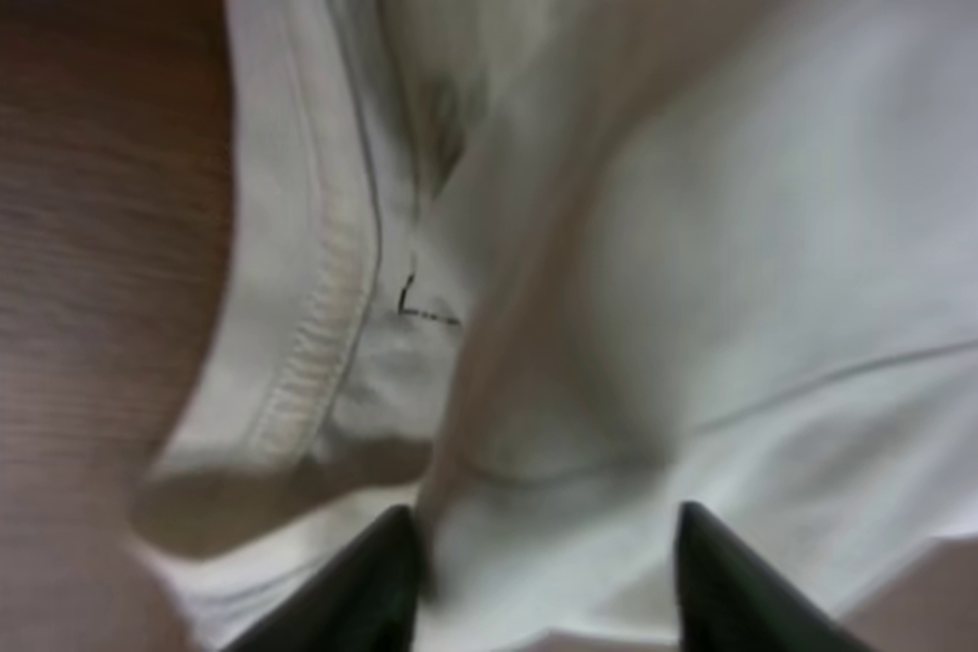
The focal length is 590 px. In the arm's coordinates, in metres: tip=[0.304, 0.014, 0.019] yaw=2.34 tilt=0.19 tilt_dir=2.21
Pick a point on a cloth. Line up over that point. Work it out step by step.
Cloth: pixel (683, 250)
Spot straight below the gripper: (529, 470)
Gap right in the image ~ 0.032 m
Gap up in the image ~ 0.036 m
Image right, in the arm's axes = (cos(yaw), sin(yaw)) = (cos(2.34), sin(2.34)) = (-0.696, 0.718)
Image up, in the arm's axes = (-sin(yaw), cos(yaw)) = (-0.718, -0.696)
Move = gap right * image right + gap up * image up = 0.032 * (-0.696, 0.718) + 0.036 * (-0.718, -0.696) = (-0.048, -0.002) m
Target = tip + move = (0.304, 0.014) + (-0.048, -0.002) = (0.256, 0.012) m
Length of the move = sqrt((-0.048)**2 + (-0.002)**2) = 0.048 m
Lined up before the move (within 0.02 m)? 0.048 >= 0.02, so no
